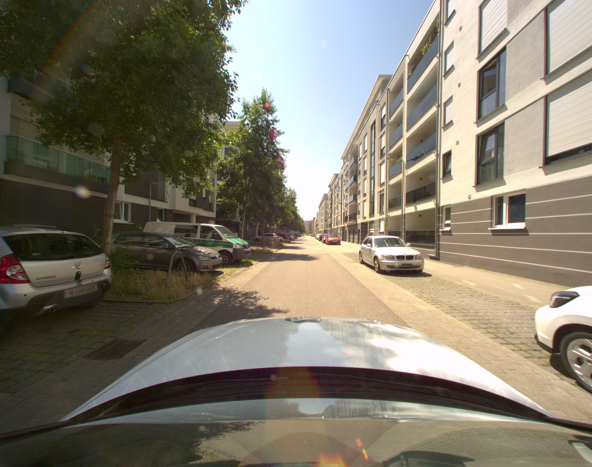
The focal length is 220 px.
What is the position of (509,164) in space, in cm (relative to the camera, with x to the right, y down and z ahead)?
(779, -250, 823)

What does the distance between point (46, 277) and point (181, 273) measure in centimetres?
361

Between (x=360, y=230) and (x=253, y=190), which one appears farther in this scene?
(x=360, y=230)

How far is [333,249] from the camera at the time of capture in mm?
20915

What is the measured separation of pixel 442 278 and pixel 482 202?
4518 mm

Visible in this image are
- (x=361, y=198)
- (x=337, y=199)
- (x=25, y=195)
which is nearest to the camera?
(x=25, y=195)

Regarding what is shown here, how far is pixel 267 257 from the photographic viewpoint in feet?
48.0

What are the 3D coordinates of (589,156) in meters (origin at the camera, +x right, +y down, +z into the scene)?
(7.67, -1.99, 5.87)

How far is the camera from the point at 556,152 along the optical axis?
6.77m

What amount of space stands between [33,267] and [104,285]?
97 cm

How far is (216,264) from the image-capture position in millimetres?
8278

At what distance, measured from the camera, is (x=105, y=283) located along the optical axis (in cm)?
411

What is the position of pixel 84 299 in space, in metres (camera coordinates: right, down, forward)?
(-3.67, 1.13, 3.77)

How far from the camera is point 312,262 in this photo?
37.6ft

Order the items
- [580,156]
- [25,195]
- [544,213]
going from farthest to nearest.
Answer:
[25,195] → [544,213] → [580,156]

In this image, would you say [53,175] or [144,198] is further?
[144,198]

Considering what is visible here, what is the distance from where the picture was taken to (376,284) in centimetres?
655

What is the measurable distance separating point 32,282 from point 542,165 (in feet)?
41.1

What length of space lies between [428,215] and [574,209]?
10.7 m

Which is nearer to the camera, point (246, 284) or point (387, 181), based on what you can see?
point (246, 284)

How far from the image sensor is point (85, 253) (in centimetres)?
386

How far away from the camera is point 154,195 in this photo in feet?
50.3

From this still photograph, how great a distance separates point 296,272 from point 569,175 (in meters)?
8.74
